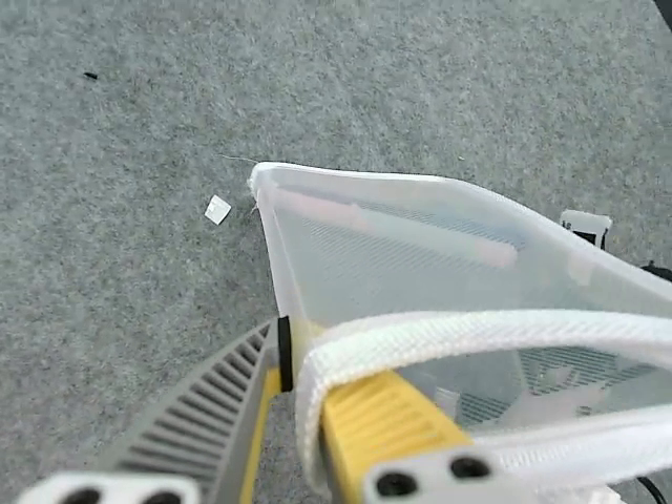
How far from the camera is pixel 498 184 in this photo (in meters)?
0.34

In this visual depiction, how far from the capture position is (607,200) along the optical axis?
36.5 centimetres

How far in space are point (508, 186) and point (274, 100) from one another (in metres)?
0.18

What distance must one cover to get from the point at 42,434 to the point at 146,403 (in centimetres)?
5.4

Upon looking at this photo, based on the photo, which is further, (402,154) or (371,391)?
(402,154)

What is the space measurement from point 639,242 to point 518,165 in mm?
117

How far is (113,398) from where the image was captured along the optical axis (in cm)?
26.8

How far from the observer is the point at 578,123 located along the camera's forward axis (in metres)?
0.37

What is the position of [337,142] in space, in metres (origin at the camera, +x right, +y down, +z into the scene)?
(0.009, -0.068, 0.318)

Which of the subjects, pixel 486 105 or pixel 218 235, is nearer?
pixel 218 235

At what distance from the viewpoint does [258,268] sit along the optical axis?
29.6 centimetres

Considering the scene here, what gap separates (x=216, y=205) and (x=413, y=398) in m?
0.22

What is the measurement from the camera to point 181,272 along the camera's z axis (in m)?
0.28

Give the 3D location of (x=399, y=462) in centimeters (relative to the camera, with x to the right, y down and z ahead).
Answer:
(1.2, 3.4, 7.5)

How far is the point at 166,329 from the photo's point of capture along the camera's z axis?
10.99 inches

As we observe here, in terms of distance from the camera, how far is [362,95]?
1.071ft

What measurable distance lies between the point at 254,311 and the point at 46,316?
0.11 metres

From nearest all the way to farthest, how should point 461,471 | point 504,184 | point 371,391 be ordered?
1. point 461,471
2. point 371,391
3. point 504,184

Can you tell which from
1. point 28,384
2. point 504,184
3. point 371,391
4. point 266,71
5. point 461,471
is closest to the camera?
point 461,471

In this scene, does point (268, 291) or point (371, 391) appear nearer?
point (371, 391)

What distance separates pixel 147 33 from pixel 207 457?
11.26 inches

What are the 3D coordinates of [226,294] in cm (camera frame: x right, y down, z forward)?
(-6.0, 3.0, 29.0)

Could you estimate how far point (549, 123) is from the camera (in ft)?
1.19
